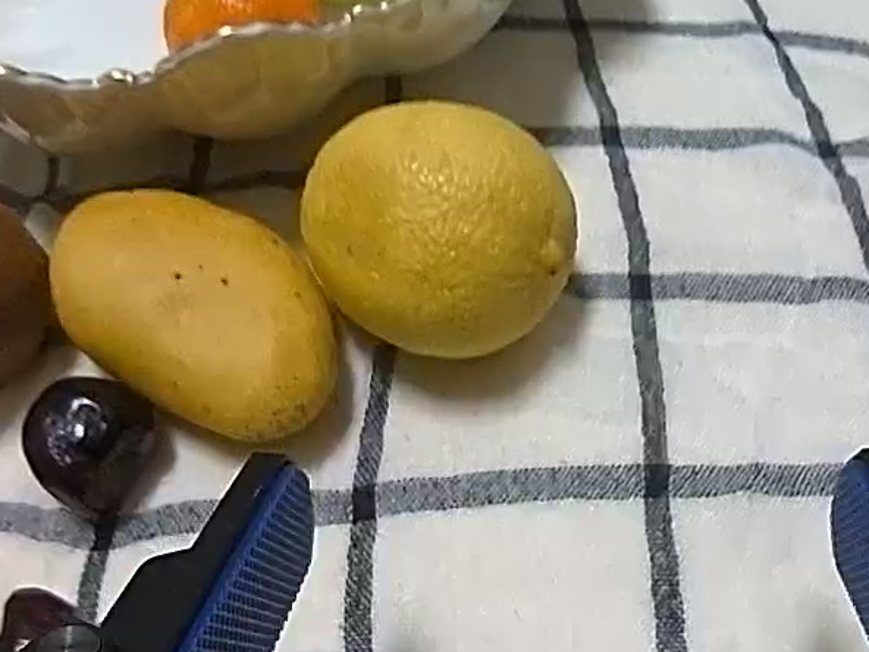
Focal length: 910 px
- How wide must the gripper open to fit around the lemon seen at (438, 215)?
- About 0.059 metres.
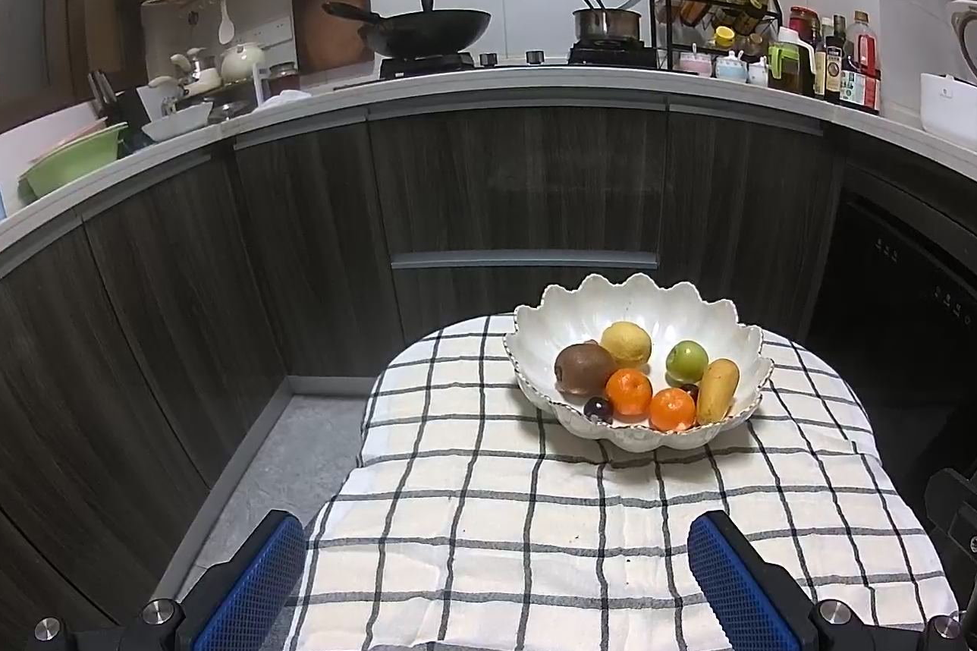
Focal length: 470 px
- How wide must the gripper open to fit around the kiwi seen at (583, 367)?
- About 0.065 metres.
